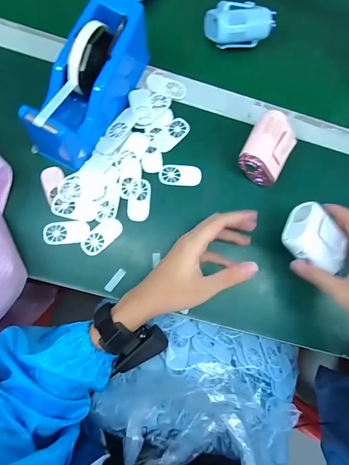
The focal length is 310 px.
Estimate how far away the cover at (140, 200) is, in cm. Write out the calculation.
Edge pixels: (142, 179), (138, 221)
True size ≈ 5.9 cm
Size in the image = √((142 - 138)² + (221 - 179)²) = 42 px
Depth = focal length · true size / size in the image = 310 · 5.9 / 42 = 43.5 cm
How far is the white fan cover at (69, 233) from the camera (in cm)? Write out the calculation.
Edge pixels: (42, 234), (90, 231)
True size ≈ 6.3 cm
Size in the image = √((90 - 42)² + (234 - 231)²) = 48 px
Depth = focal length · true size / size in the image = 310 · 6.3 / 48 = 40.7 cm
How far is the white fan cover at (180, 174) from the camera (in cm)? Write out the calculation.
Edge pixels: (158, 174), (202, 177)
True size ≈ 6.2 cm
Size in the image = √((202 - 158)² + (177 - 174)²) = 44 px
Depth = focal length · true size / size in the image = 310 · 6.2 / 44 = 43.7 cm
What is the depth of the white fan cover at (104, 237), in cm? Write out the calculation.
Edge pixels: (83, 251), (119, 221)
True size ≈ 6.3 cm
Size in the image = √((119 - 83)² + (251 - 221)²) = 47 px
Depth = focal length · true size / size in the image = 310 · 6.3 / 47 = 41.6 cm
